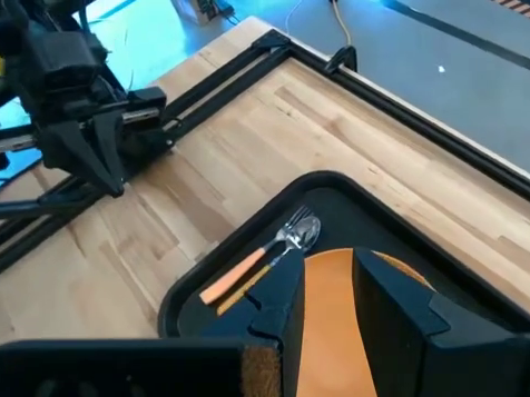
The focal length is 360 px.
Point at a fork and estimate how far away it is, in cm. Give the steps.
Location: (225, 283)
Edges: (202, 301), (309, 210)
Apparent span = √((309 - 202)² + (301 - 210)²) = 140 px
Real span ≈ 20.5 cm
Depth = focal length × real span / apparent span = 360 × 20.5 / 140 = 52.7 cm
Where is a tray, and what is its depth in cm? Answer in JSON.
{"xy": [343, 205], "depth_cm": 56.2}
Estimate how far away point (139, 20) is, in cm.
240.9
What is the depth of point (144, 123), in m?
0.406
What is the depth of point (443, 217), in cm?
53.0
